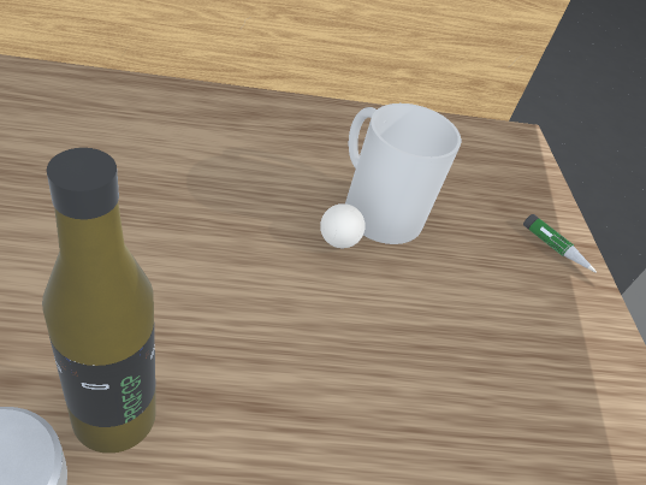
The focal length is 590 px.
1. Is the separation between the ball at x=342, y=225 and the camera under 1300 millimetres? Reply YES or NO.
YES
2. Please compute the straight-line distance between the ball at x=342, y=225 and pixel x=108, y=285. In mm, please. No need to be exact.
292 millimetres
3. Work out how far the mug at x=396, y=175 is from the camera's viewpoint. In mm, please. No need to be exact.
539 millimetres
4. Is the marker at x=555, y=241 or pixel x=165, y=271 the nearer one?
pixel x=165, y=271
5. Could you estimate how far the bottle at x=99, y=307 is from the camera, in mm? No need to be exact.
292 millimetres
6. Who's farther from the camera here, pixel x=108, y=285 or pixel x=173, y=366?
pixel x=173, y=366
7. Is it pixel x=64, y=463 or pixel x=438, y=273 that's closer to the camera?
pixel x=64, y=463
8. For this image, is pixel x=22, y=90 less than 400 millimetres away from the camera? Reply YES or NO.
NO
